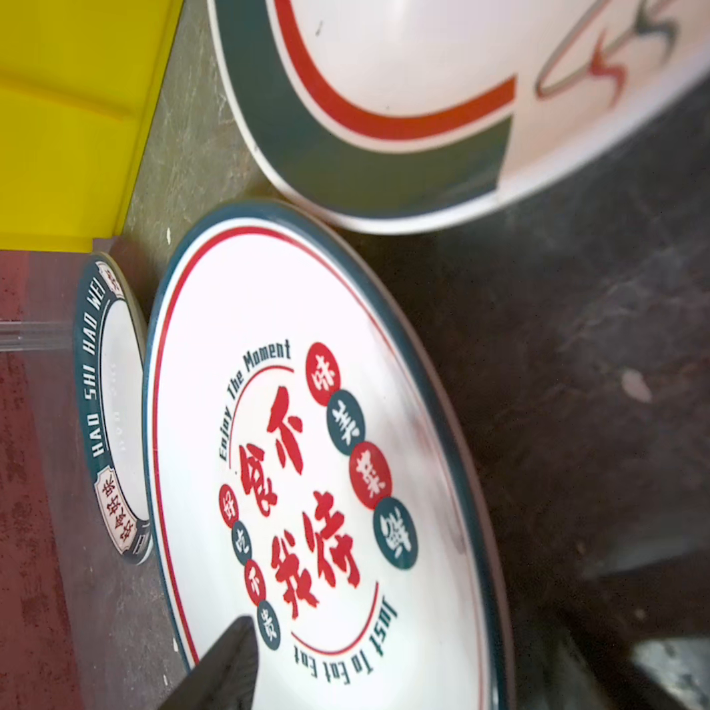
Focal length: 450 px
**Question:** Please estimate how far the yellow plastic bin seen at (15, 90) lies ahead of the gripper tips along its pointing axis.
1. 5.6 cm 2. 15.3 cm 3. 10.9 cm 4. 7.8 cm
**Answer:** 2.

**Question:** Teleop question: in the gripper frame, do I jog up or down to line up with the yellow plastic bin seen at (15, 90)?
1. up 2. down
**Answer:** 1.

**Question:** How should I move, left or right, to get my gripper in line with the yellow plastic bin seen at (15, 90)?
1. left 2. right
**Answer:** 1.

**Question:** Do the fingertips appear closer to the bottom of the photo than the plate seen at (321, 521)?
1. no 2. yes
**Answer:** 2.

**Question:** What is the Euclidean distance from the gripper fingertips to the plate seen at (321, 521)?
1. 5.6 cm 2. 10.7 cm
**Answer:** 1.

